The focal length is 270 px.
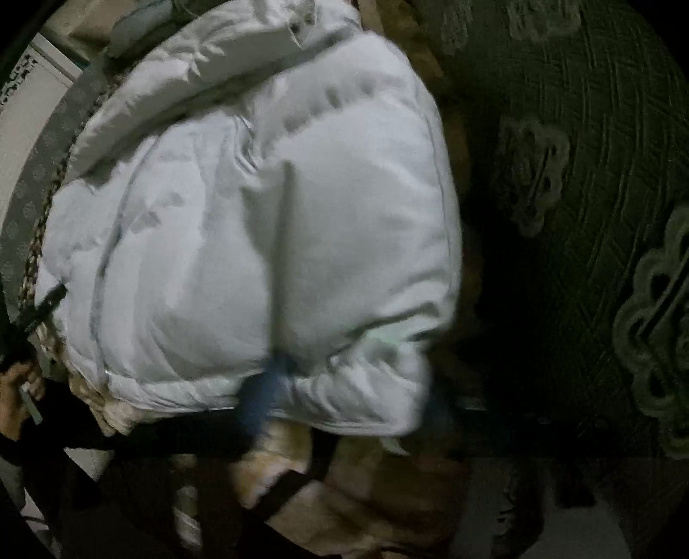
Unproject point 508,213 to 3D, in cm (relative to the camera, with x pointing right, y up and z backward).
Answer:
(10.5, 4.5, -14.3)

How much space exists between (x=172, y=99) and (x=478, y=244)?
31.7cm

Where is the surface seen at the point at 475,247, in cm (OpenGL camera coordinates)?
(8.1, 2.2, -15.2)

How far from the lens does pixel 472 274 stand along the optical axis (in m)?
0.149

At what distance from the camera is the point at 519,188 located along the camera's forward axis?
134 mm

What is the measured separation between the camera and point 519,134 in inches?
4.88

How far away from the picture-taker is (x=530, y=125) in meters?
0.113

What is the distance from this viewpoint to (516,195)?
0.447 ft

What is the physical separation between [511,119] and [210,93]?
10.37 inches

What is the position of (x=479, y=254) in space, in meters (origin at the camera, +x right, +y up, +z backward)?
(0.084, 0.017, -0.151)

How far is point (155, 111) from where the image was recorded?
0.610 feet

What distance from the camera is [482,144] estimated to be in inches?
6.41

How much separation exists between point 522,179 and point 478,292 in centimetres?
7.9

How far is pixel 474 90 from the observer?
0.162m

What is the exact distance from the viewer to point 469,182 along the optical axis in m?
0.162
